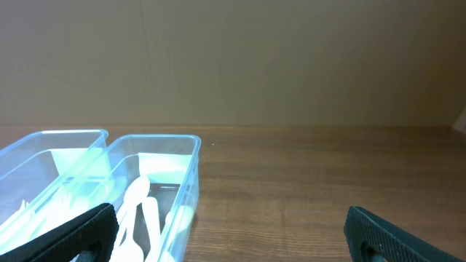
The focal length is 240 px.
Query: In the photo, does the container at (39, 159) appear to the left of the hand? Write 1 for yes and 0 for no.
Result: 1
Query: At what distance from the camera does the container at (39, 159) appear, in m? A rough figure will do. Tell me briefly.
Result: About 0.39 metres from the camera.
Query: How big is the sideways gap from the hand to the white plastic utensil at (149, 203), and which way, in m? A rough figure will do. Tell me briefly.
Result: It comes to 0.12 metres left.
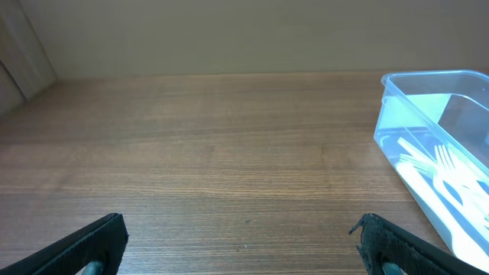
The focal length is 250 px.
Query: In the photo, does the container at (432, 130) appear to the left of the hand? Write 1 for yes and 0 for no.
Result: 0
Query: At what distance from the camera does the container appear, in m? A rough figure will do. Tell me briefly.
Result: About 0.25 metres from the camera.
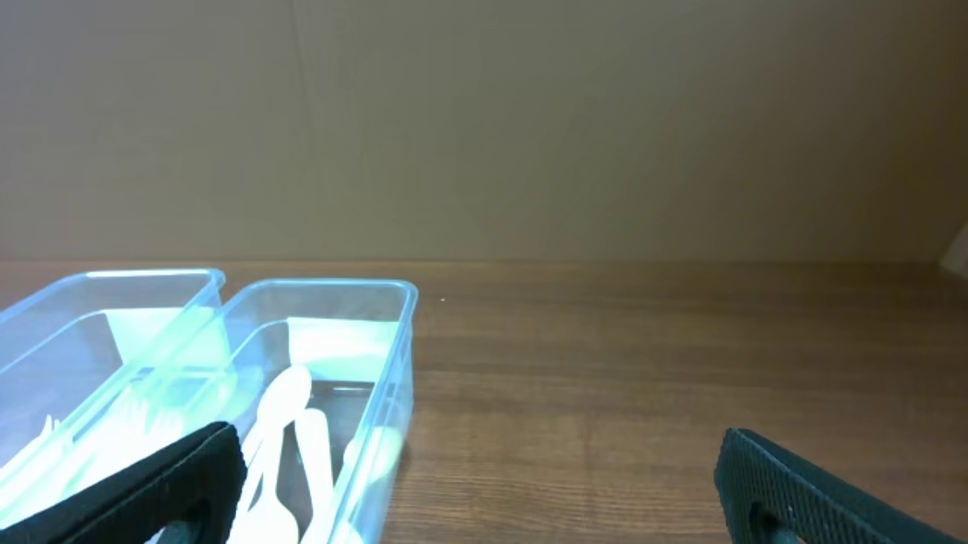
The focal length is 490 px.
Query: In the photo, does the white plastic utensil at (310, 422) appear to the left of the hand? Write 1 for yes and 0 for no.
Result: 1
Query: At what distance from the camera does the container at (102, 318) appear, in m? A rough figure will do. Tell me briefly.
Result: About 0.40 metres from the camera.
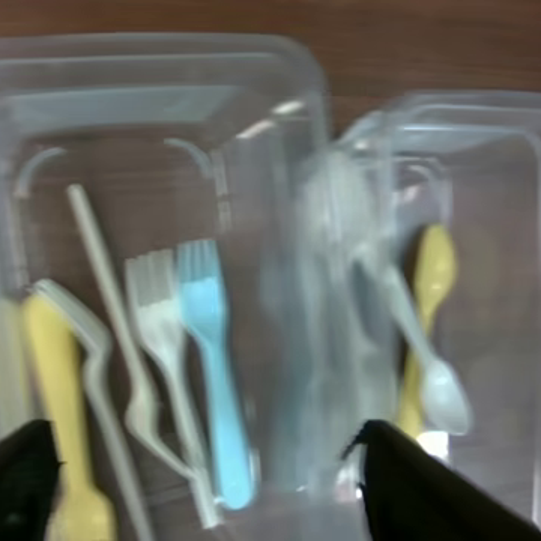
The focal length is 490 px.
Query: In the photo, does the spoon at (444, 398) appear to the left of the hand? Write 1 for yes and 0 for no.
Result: 0
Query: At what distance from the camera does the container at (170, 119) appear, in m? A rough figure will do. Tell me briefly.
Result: About 0.26 metres from the camera.
